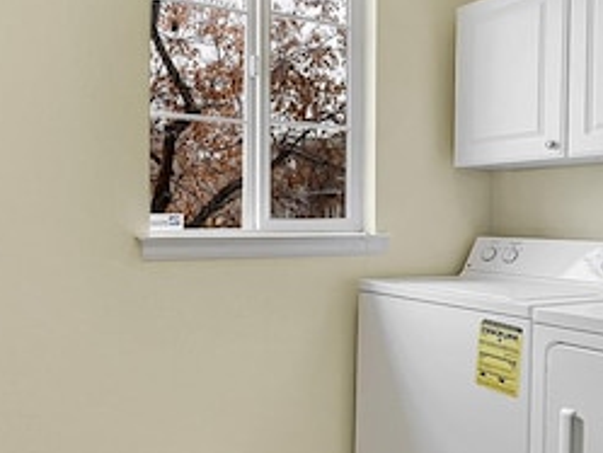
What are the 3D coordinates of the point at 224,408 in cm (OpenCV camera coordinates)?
(-27, 61, 203)

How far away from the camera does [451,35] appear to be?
2.57 metres

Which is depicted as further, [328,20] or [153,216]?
[328,20]

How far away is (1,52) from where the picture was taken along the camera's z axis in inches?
64.0

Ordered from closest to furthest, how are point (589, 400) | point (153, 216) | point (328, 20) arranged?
point (589, 400) → point (153, 216) → point (328, 20)

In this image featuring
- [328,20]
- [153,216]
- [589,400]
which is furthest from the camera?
[328,20]

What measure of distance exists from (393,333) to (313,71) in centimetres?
101

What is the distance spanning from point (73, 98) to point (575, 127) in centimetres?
159

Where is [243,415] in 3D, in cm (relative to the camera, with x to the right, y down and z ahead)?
(-21, 64, 207)

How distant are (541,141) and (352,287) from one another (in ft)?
2.67

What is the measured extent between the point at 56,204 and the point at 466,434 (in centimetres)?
136

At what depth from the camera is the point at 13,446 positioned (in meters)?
1.65

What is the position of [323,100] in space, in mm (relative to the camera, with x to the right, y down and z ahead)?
(64, -479, 2374)

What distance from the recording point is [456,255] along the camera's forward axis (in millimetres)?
2613

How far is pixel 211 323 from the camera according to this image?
1999 millimetres

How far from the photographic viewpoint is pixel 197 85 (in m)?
2.12

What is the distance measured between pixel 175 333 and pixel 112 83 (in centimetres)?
80

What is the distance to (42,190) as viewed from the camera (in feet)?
5.56

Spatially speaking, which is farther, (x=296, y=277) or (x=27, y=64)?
(x=296, y=277)

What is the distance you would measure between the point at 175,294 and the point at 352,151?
914mm

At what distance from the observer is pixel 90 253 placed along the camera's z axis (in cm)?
177

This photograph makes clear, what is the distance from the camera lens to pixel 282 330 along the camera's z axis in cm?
215
